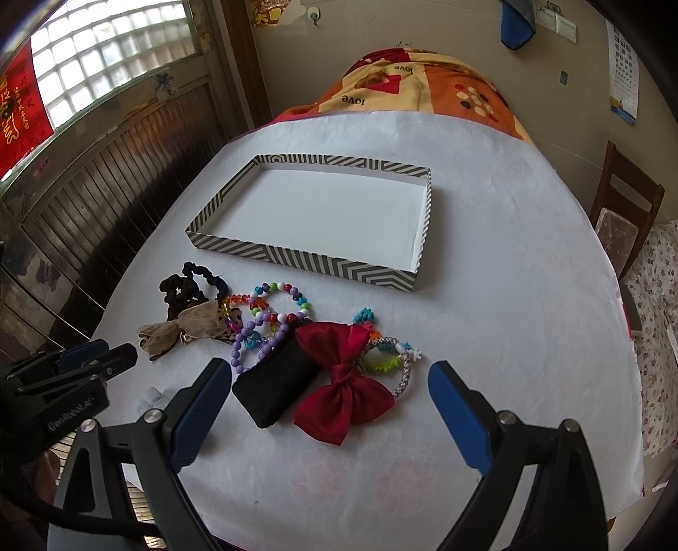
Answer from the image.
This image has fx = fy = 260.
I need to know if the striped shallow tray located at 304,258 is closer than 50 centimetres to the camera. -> yes
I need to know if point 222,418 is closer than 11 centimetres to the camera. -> no
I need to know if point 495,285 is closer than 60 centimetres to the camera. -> yes
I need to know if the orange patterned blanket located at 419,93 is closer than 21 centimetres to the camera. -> no
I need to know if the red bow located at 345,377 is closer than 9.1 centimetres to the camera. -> no
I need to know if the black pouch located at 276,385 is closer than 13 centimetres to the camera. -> no
